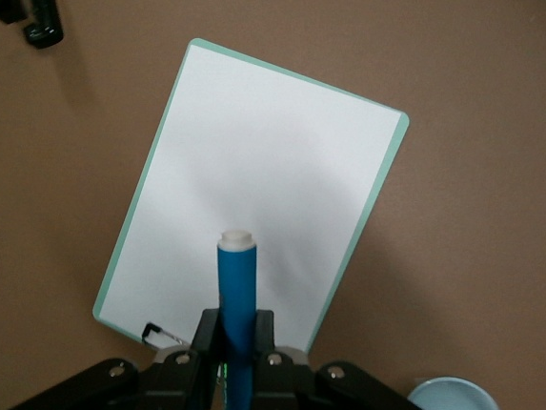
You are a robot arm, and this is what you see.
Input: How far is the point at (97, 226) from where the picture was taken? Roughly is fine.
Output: About 15 inches
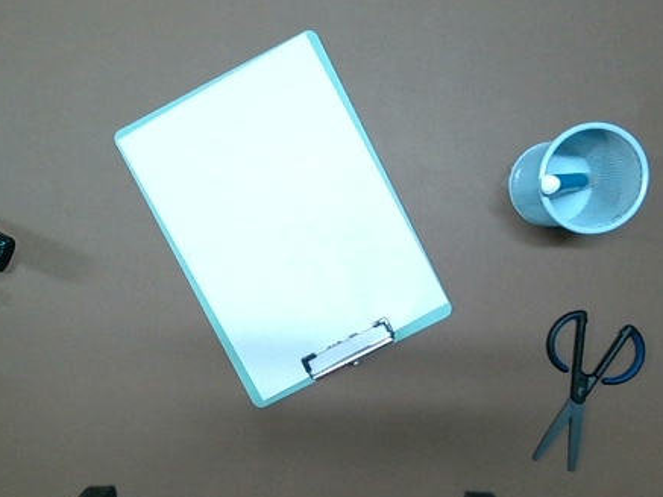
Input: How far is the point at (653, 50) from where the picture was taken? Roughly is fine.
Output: About 22 inches
